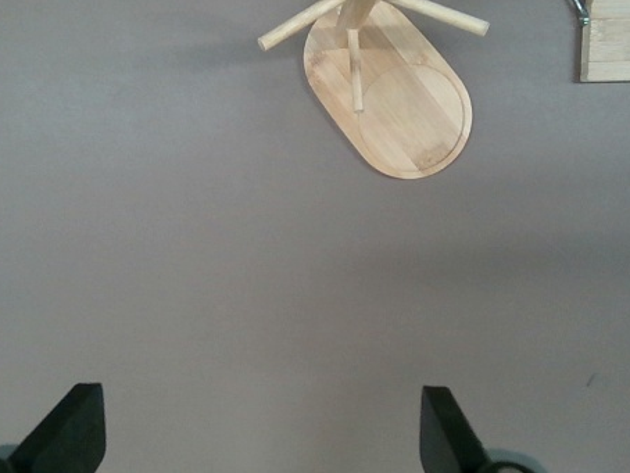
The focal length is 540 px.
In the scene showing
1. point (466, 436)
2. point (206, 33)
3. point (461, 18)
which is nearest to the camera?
point (466, 436)

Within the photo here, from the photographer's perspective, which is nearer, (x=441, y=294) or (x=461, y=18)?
(x=461, y=18)

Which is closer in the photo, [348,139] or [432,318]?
[348,139]

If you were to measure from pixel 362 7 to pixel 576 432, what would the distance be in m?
0.588

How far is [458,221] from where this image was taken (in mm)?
641

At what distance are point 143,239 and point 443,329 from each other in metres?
0.378

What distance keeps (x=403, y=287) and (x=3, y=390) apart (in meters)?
0.516

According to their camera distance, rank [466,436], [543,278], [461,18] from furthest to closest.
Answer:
[543,278], [461,18], [466,436]

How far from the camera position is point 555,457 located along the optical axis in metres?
0.698

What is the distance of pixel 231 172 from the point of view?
24.60 inches

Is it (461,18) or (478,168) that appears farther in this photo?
(478,168)

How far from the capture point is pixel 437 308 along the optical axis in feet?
2.165

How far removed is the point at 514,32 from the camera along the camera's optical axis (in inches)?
23.69

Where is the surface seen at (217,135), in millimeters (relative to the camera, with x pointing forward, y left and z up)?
(617, 114, 118)

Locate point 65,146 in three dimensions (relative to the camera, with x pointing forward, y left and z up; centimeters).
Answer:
(61.5, 29.2, 10.6)

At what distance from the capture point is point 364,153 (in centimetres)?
61.6

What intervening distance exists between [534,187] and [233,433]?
47.5 cm

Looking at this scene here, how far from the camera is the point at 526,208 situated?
640 millimetres

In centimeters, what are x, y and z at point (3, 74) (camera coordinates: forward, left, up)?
(59.8, 36.0, 18.8)

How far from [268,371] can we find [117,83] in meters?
0.387

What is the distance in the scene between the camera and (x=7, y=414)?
67.4 cm

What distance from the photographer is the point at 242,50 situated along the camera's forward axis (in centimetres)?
60.0

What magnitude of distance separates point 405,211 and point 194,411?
0.361 metres
